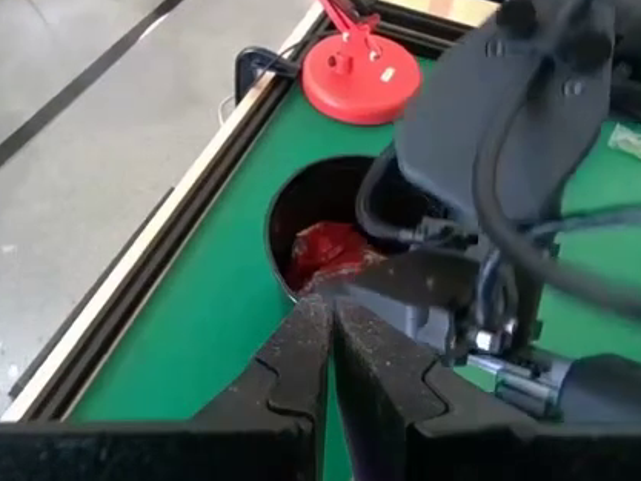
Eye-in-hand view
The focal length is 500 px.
1. How far does the camera sit from the black cup at (x=312, y=195) in mm?
421
2. From the camera's point of view, which is nearer: pixel (x=300, y=53) or pixel (x=152, y=177)?
pixel (x=300, y=53)
3. How far away does pixel (x=389, y=16) sit from the point where this was shot in mm?
697
4. Given pixel (x=571, y=159) and pixel (x=265, y=119), return the one closer to the camera.
pixel (x=571, y=159)
5. What is the true 3D distance from pixel (x=86, y=152) to the black cup at (x=312, y=195) in mm?
1428
6. What depth does the camera see pixel (x=86, y=152) at in mm?
1596
7. Say whether pixel (x=74, y=163) is located less than 3000 mm from the camera that shot this.
yep
